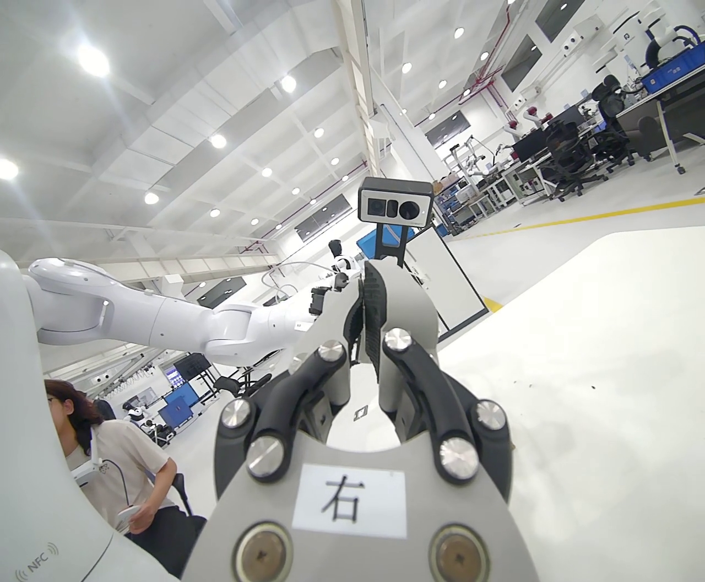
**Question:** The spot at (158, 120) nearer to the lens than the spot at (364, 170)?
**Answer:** yes

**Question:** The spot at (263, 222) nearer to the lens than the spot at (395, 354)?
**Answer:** no

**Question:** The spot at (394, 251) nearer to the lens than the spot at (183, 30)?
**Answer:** yes

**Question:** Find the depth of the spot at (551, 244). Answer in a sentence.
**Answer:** Relative to the camera, the spot at (551, 244) sits at a depth of 2.93 metres.

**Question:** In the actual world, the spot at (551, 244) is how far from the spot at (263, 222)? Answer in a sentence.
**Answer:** The distance of the spot at (551, 244) from the spot at (263, 222) is about 6.07 metres.

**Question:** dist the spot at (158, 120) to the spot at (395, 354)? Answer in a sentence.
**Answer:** The spot at (395, 354) lies at a distance from the spot at (158, 120) of about 3.88 metres.

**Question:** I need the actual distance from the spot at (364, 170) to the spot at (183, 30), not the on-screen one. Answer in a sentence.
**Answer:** distance from the spot at (364, 170) to the spot at (183, 30) is roughly 4.96 metres

